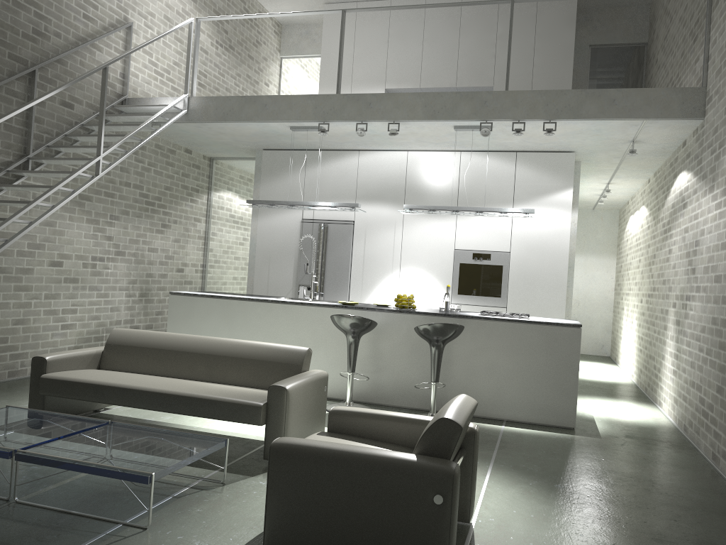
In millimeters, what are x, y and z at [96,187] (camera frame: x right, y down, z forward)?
(-3148, -999, 7415)

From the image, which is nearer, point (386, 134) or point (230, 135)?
point (386, 134)

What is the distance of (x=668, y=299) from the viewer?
7.13m

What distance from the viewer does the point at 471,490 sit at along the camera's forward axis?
3.30 meters

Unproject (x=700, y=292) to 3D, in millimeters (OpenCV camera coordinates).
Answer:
(3061, 177, 5709)

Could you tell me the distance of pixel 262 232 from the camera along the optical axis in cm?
885

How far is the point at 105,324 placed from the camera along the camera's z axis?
774 centimetres

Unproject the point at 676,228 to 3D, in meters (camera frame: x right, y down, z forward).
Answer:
(3.48, -0.48, 6.98)

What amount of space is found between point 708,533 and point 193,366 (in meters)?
3.67

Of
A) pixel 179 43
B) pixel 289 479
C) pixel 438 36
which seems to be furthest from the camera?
pixel 438 36

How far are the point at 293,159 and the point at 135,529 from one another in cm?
637

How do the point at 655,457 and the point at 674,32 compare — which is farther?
the point at 674,32

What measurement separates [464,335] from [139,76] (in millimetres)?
5313

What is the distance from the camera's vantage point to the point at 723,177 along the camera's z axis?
517 centimetres

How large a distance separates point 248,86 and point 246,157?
193cm

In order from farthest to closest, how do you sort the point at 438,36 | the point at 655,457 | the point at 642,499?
the point at 438,36
the point at 655,457
the point at 642,499

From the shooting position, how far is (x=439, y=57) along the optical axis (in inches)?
408

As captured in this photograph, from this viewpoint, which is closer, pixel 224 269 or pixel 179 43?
pixel 179 43

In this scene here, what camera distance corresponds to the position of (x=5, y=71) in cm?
610

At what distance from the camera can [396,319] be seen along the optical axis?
634 centimetres

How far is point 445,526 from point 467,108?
16.2 feet

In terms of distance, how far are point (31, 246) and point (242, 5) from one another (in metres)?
5.97

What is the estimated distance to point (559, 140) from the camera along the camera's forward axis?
7.21 meters
